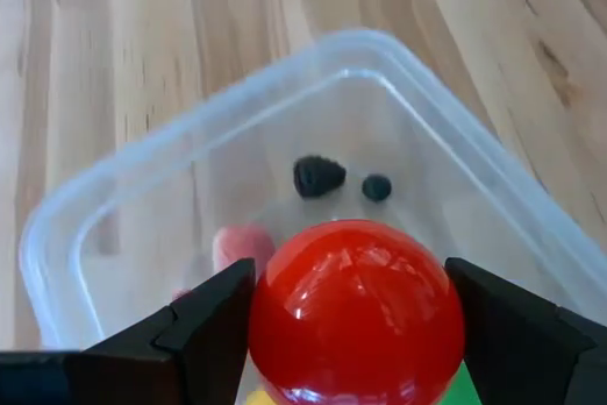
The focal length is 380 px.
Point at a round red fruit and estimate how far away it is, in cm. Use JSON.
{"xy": [356, 320], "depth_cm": 8.3}
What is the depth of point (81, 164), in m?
0.228
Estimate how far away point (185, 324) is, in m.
0.066
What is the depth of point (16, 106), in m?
0.247
